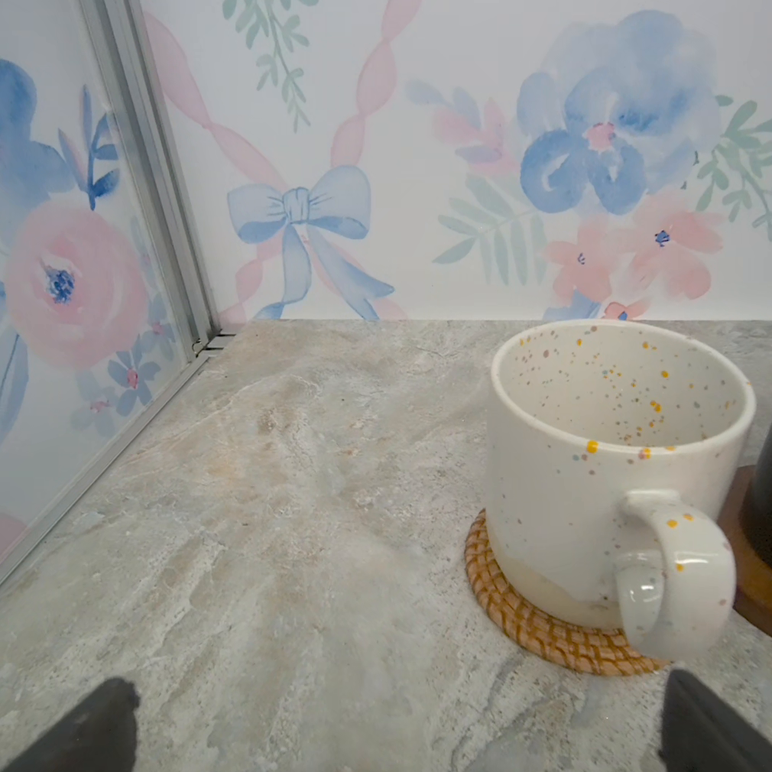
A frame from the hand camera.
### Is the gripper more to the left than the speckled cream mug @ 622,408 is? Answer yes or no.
Yes.

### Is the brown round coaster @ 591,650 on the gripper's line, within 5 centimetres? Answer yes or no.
No.

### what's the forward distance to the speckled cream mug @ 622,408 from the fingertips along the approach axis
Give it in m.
I'd say 0.145 metres.

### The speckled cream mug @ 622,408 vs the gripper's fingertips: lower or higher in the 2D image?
The speckled cream mug @ 622,408 is higher in the 2D image.

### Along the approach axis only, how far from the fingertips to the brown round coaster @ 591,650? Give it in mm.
80 millimetres from the fingertips.

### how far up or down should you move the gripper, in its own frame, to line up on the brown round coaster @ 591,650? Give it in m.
It's 0.087 metres down in the gripper's frame.

